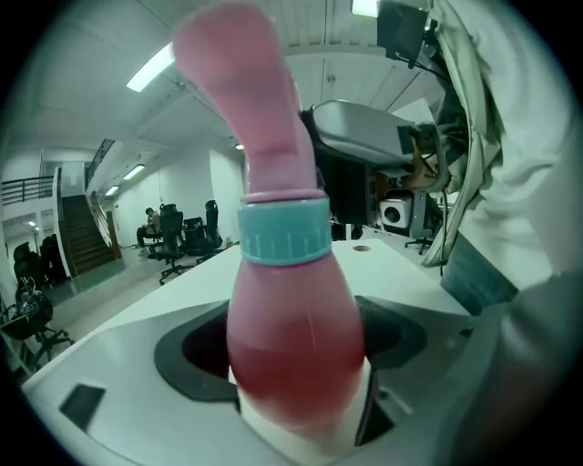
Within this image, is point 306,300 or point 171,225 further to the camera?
point 171,225

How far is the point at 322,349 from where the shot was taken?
6.6 centimetres

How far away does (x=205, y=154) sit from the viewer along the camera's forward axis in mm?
2530

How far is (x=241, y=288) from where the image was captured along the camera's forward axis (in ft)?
0.274

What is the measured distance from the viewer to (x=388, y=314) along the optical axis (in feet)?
0.220

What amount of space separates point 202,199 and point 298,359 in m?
3.456

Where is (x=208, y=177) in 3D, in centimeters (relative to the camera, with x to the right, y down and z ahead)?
(-188.3, -121.9, 263.9)

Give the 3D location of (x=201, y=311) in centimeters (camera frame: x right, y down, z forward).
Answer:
(-6.2, 5.4, 7.5)

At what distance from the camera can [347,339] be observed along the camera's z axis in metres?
0.071

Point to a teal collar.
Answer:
[284,232]

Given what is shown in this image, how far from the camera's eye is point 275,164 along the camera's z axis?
0.250 feet

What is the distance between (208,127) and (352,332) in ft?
12.351

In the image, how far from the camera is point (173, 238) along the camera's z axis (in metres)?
1.650

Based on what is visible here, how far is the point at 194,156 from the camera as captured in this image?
2.525 metres

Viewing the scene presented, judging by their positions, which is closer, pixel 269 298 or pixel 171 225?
pixel 269 298

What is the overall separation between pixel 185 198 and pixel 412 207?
149.59 inches

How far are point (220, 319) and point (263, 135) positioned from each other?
0.385 ft

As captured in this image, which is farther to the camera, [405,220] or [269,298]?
[405,220]
